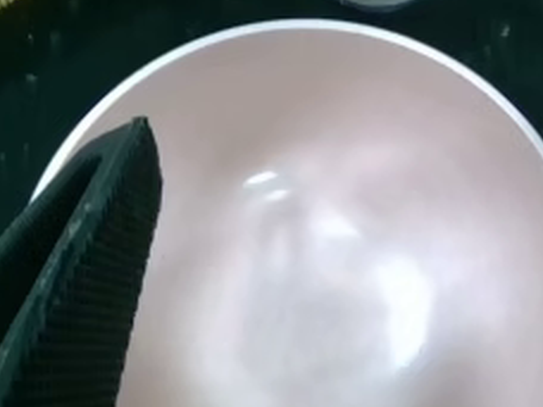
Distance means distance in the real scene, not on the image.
Query: How far would I have to move to get from point column 184, row 284 to point column 432, row 282 in a straight line?
Result: about 8.2 centimeters
Query: What's the camera depth reading for point column 184, row 284?
Result: about 26.0 centimeters
Query: Give an estimate of the distance between point column 244, row 389 and point column 520, row 41.
Result: about 16.3 centimeters
Query: Looking at this photo, what's the depth of point column 432, row 282?
Result: about 25.5 centimeters
Query: How much distance separates the camera from point column 244, row 389?
Result: about 25.6 centimeters
Query: Please report the distance between the lens and point column 517, row 122.
Result: about 20.2 centimeters
Query: depth of point column 520, row 41
Result: about 28.5 centimeters
